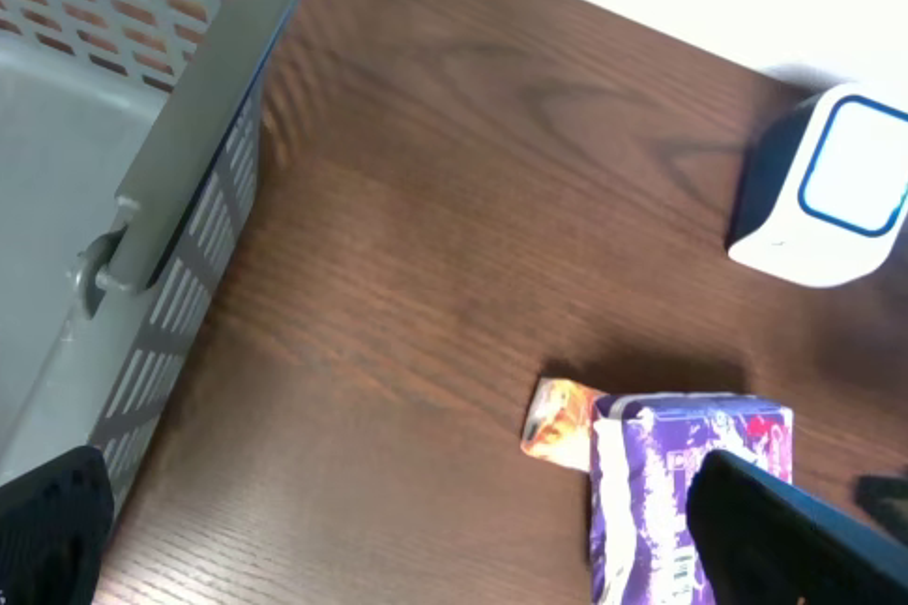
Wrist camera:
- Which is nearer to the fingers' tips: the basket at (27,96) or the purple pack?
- The purple pack.
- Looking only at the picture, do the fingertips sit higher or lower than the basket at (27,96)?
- Lower.
